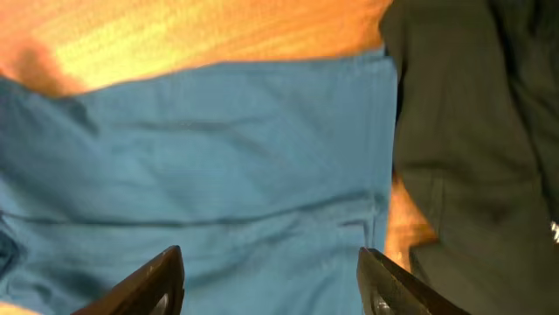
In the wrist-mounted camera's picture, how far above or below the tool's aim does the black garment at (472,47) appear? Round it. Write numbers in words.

Up by six centimetres

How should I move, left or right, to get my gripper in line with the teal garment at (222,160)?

Left

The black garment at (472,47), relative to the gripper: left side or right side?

Right

